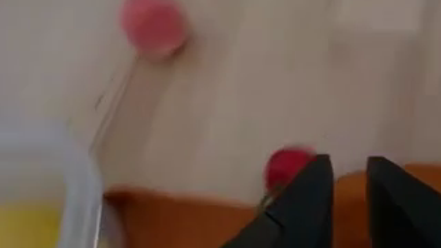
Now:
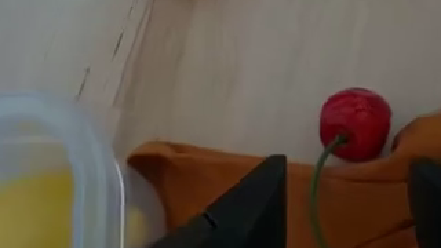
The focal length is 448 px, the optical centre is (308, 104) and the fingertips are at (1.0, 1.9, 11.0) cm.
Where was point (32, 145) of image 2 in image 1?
[30, 173]
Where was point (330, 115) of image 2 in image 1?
[275, 165]
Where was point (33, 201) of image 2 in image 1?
[16, 226]
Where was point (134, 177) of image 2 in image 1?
[105, 209]
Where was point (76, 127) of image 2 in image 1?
[75, 158]
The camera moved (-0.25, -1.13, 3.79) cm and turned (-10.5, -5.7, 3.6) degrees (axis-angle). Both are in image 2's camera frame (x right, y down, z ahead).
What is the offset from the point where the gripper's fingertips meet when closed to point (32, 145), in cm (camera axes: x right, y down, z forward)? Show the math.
In image 1: (30, 173)
Lens distortion: small
Corrected for the turn = (30, 173) rotated by (10.5, 5.7, -3.6) degrees = (94, 104)
Parallax in x = 94 - 32 = 62 px
Pixels from centre = 94 - 308 = -214 px
Depth = (focal length × move right - pixels from centre × move ahead) / parallax = (448 × (-0.25) - (-214) × 3.79) / 62 = (-112 - (-811.06)) / 62 = 699.06 / 62 = 11.3 cm
Right of the camera = (x - centre x) × depth / focal length = (32 - 308) × 11.3 / 448 = -7.0 cm
Down from the camera = (y - centre y) × depth / focal length = (145 - 104) × 11.3 / 448 = 1.0 cm
From the fingertips = (right, down, depth) - fingertips = (-7.0, 1.0, 11.3) - (1.0, 1.9, 11.0) = (-8.0, -0.9, 0.3) cm
Between the fingers? no
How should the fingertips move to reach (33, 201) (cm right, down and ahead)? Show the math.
In image 1: (16, 226)
Lens distortion: small
Corrected for the turn = (16, 226) rotated by (10.5, 5.7, -3.6) degrees = (89, 152)
Parallax in x = 89 - 33 = 56 px
Pixels from centre = 89 - 308 = -219 px
Depth = (focal length × move right - pixels from centre × move ahead) / parallax = (448 × (-0.25) - (-219) × 3.79) / 56 = (-112 - (-830.01)) / 56 = 718.01 / 56 = 12.8 cm
Right of the camera = (x - centre x) × depth / focal length = (33 - 308) × 12.8 / 448 = -7.9 cm
Down from the camera = (y - centre y) × depth / focal length = (201 - 104) × 12.8 / 448 = 2.8 cm
From the fingertips = (right, down, depth) - fingertips = (-7.9, 2.8, 12.8) - (1.0, 1.9, 11.0) = (-8.9, 0.9, 1.8) cm
Between the fingers? no
